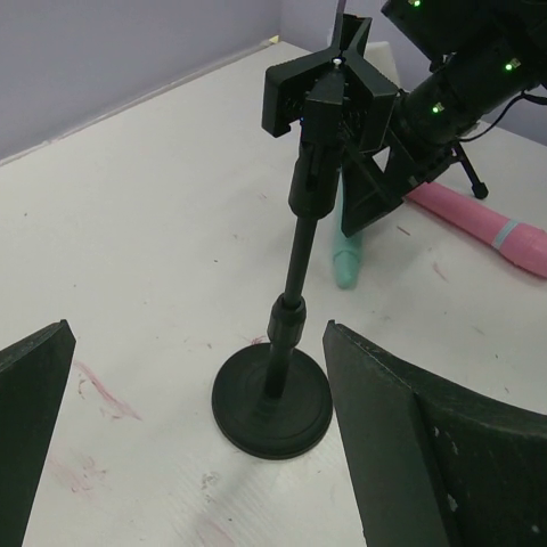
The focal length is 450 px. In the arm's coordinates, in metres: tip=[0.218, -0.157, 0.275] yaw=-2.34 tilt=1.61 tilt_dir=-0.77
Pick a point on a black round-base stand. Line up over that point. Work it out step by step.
Black round-base stand: at (270, 427)
Spot straight below the gripper: (214, 528)
Error right in the image ≈ 0.048 m
Error up in the image ≈ 0.074 m
Image right, in the arm's axes = (cos(yaw), sin(yaw)) = (cos(-2.34), sin(-2.34)) = (-0.696, -0.718)
Image up, in the arm's axes = (-sin(yaw), cos(yaw)) = (0.718, -0.696)
Move = error right × image right + error up × image up = 0.048 × (-0.696, -0.718) + 0.074 × (0.718, -0.696) = (0.020, -0.086) m
Goal = tip + move = (0.218, -0.157) + (0.020, -0.086) = (0.238, -0.243) m
Length of the move = √(0.020² + (-0.086)²) = 0.088 m
Lined up before the move (within 0.02 m)? 0.088 ≥ 0.02, so no
